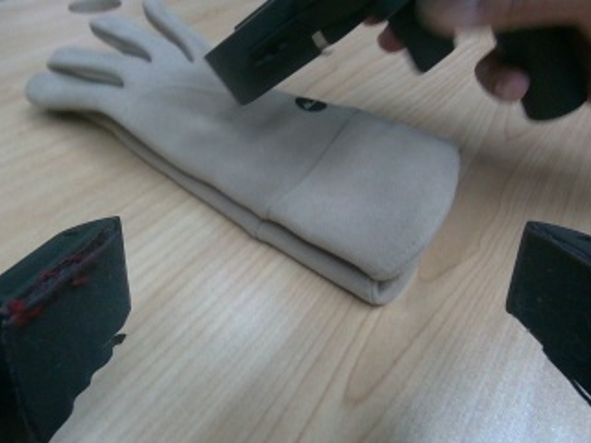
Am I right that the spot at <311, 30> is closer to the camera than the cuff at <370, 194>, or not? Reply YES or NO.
YES

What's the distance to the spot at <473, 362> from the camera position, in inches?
5.4 in

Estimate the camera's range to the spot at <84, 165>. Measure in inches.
7.9 in

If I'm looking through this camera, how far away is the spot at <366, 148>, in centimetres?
17.6 cm

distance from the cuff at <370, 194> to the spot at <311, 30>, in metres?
0.066 m

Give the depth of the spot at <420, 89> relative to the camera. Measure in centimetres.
27.7 cm

